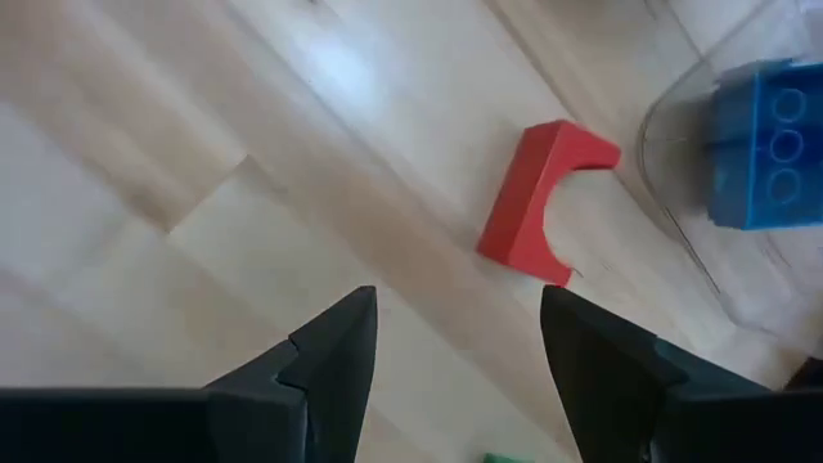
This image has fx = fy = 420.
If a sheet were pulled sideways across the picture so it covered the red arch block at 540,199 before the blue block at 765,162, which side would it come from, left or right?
left
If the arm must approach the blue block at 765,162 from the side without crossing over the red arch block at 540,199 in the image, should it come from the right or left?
right
